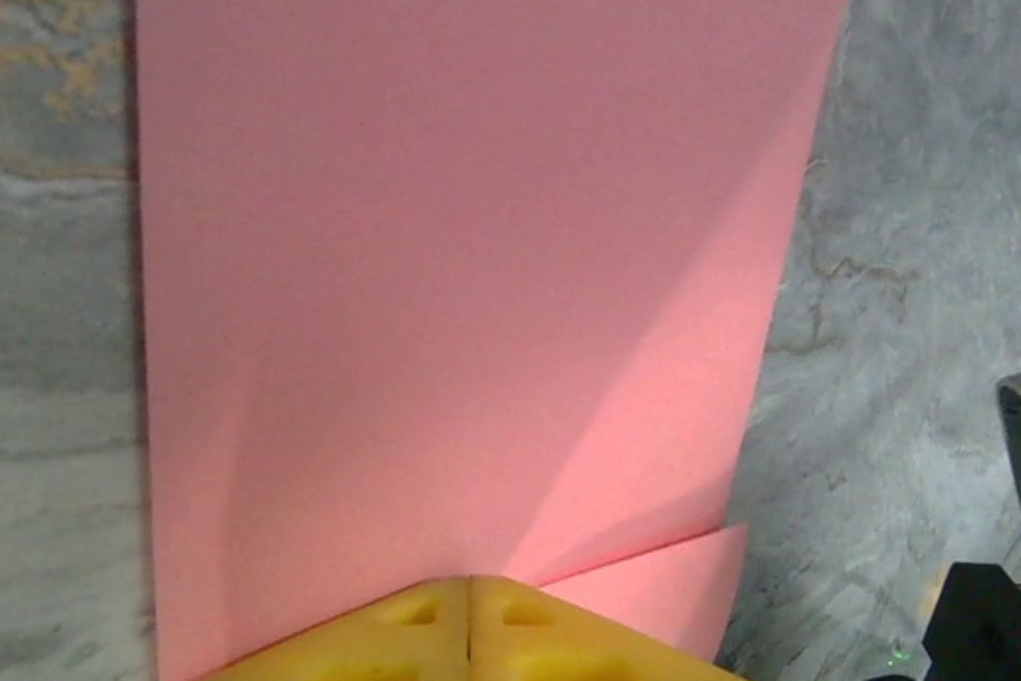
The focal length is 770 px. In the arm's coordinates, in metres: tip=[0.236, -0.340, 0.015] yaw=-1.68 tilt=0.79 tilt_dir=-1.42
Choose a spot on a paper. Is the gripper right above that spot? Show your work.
Paper: pixel (483, 216)
Spot straight below the gripper: (453, 614)
Error right in the picture ≈ 0.003 m
Error up in the picture ≈ 0.049 m
Picture right, in the arm's axes = (cos(yaw), sin(yaw)) = (cos(-1.68), sin(-1.68)) = (-0.109, -0.994)
Picture up, in the arm's axes = (-sin(yaw), cos(yaw)) = (0.994, -0.109)
Move = error right × picture right + error up × picture up = 0.003 × (-0.109, -0.994) + 0.049 × (0.994, -0.109) = (0.048, -0.008) m
New position = tip + move = (0.236, -0.340) + (0.048, -0.008) = (0.284, -0.348) m
Length of the move = √(0.048² + (-0.008)²) = 0.049 m
Lined up (within 0.02 m)? 0.049 ≥ 0.02, so no
